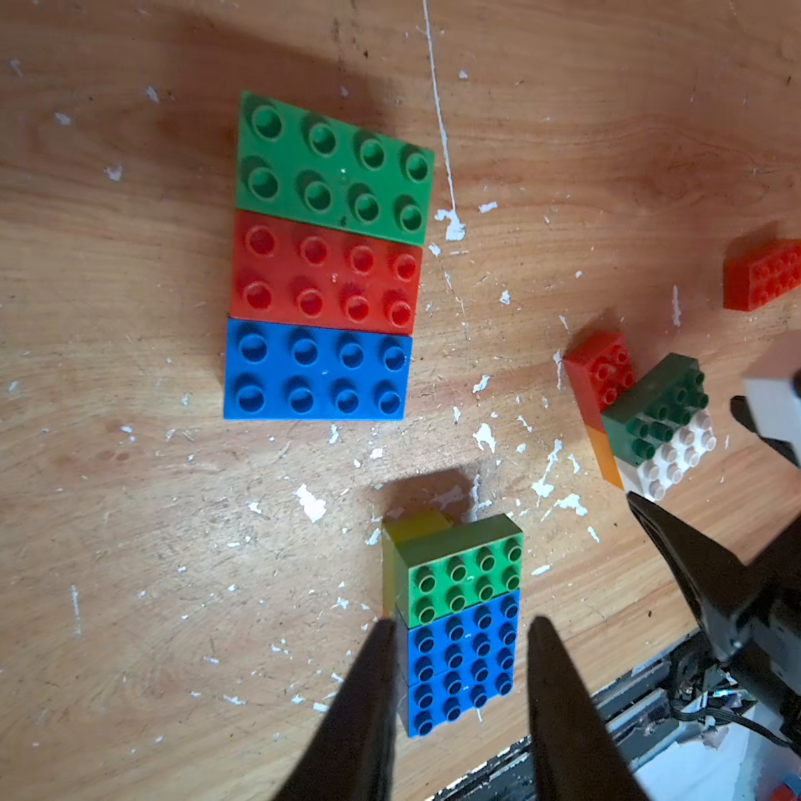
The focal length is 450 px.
**Question:** Using top-left origin pixel coordinates, which of the blue brick at <297, 374> or the lime brick at <448, 569> has the minimum vertical coordinate?
**Answer:** The blue brick.

**Question:** To move the view from the lime brick at <448, 569> over to the blue brick at <297, 374>, should the frame pan left or right?
**Answer:** Left.

**Question:** Which has less clearance from the photo's bottom edge, the lime brick at <448, 569> or the dark green lego brick at <324, 173>?
**Answer:** The lime brick.

**Question:** Once the picture is given a quarter turn to the right, is the lime brick at <448, 569> positioned lower or higher than the blue brick at <297, 374>?
**Answer:** Lower.

